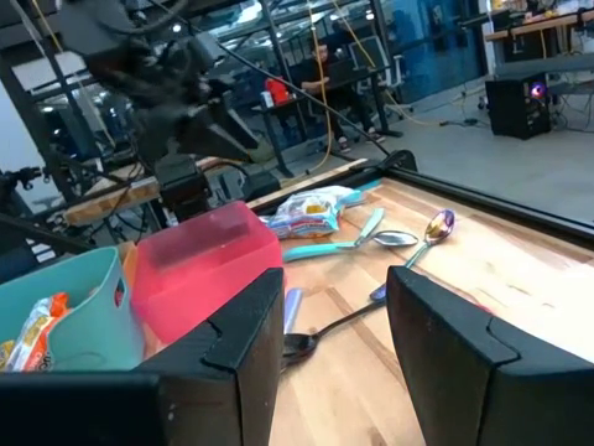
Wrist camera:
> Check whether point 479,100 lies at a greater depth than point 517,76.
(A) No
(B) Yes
B
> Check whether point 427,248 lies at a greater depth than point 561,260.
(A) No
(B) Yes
B
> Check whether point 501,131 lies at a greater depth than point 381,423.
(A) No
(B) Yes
B
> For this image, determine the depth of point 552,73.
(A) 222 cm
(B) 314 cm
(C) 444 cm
B
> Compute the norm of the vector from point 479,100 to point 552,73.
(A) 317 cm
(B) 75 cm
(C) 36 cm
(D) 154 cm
D
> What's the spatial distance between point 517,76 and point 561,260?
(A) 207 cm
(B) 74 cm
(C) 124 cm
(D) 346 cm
D
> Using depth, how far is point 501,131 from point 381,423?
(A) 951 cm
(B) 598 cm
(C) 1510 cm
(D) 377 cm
D
